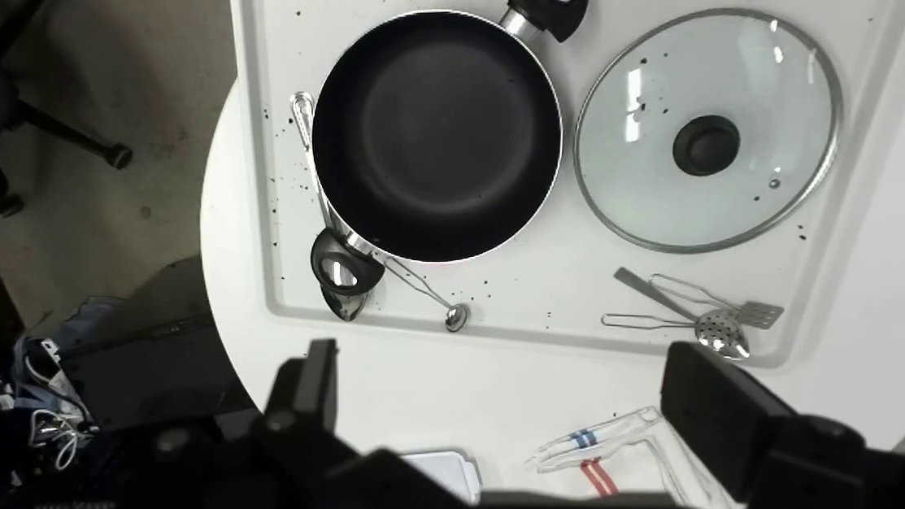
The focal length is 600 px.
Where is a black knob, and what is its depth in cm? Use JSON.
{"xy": [707, 137], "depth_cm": 57.4}
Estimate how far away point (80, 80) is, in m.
1.609
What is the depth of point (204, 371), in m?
1.220
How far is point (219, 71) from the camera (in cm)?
152.2
